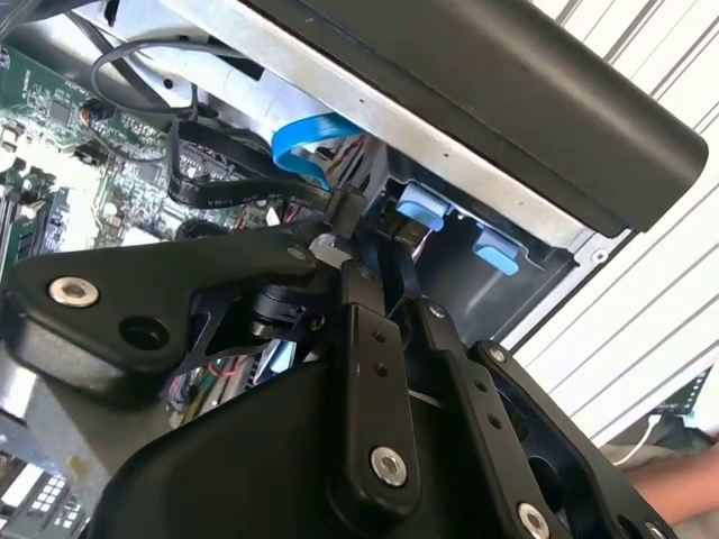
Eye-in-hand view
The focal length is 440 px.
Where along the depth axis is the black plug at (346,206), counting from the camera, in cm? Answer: about 13.6 cm
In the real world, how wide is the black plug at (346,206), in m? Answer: about 0.010 m
